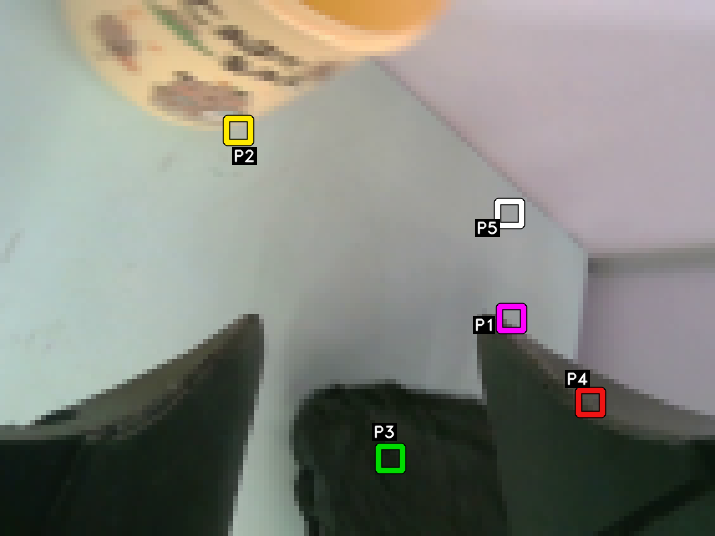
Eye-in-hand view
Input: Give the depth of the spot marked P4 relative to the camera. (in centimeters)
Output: 7.9 cm
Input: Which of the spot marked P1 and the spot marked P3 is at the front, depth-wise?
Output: The spot marked P3
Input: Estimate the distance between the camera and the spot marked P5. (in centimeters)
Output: 78.3 cm
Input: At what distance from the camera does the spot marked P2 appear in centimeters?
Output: 49.0 cm
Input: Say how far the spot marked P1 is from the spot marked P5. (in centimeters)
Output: 17.2 cm
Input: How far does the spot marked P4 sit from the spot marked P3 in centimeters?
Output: 35.3 cm
